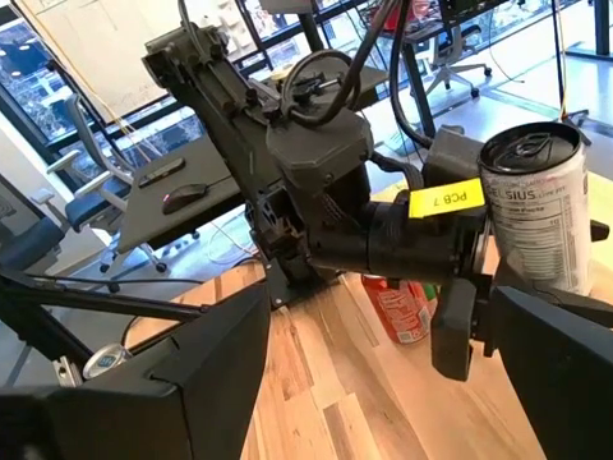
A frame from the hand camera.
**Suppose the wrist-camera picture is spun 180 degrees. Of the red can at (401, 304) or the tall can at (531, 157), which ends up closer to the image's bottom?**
the tall can

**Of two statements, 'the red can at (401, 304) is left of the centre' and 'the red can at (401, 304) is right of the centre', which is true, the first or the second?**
the second

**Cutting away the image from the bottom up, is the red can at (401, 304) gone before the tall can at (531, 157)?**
yes

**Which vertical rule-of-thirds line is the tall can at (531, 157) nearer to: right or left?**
right

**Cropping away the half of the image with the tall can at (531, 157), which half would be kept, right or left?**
left

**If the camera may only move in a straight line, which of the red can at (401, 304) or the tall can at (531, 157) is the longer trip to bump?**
the red can

